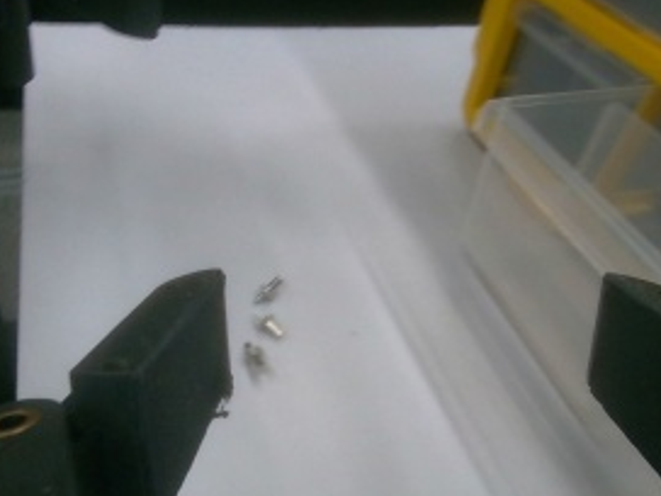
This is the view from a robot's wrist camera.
In this image, is the point at 173,35 over 0.24 m away from the camera?
yes

How far away from the viewer does the screws seen at 263,327 sit? Use meters. Tell me briefly.
Around 0.255 m.

which one closer to camera, the point at 256,59 or the point at 594,100? Answer in a sentence.
It's the point at 594,100.

Can you tell how far the point at 550,380 is from the camera? Use meters. Tell me briefly.
Around 0.250 m.

